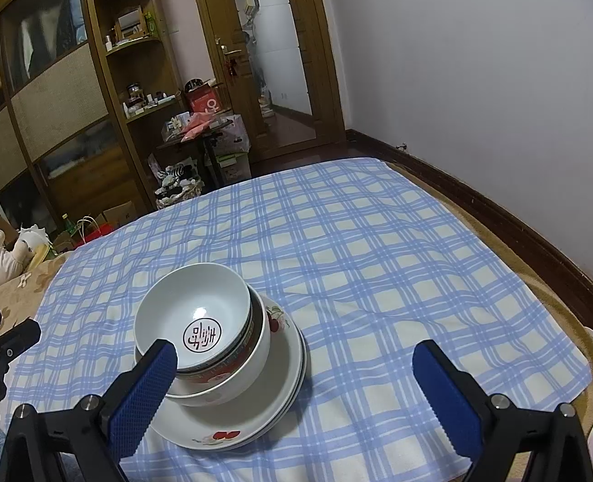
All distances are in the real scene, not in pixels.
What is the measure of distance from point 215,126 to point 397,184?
1089 mm

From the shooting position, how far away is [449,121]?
3.725 feet

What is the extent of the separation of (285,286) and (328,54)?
2.147 meters

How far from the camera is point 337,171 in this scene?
61.0 centimetres

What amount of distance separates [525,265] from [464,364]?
223 mm

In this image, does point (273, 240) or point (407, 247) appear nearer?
point (407, 247)

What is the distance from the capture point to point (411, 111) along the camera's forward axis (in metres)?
1.396

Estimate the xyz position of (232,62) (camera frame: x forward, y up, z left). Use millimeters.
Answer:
(1698, 1300, 454)

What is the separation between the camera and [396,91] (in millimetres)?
1450

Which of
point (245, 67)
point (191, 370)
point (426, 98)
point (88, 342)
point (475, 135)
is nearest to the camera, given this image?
point (191, 370)

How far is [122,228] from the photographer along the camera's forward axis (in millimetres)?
624

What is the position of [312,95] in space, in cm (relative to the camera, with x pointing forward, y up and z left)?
(201.0, 114.9, -12.7)

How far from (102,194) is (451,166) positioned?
1989 mm

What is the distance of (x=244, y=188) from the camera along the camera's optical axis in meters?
0.626

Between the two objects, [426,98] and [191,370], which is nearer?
[191,370]

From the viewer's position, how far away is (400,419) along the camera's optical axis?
0.186 metres

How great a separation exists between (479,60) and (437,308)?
3.734 ft

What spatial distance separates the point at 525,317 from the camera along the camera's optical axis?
24.2 centimetres

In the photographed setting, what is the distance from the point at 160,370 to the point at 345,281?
0.273 meters

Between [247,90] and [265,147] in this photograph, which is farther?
[265,147]

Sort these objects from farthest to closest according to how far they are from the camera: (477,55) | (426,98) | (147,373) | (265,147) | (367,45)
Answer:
(265,147) > (367,45) > (426,98) > (477,55) > (147,373)

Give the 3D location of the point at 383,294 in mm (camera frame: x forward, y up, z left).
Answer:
(307, -60, -100)

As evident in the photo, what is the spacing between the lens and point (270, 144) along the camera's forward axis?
2.148 m
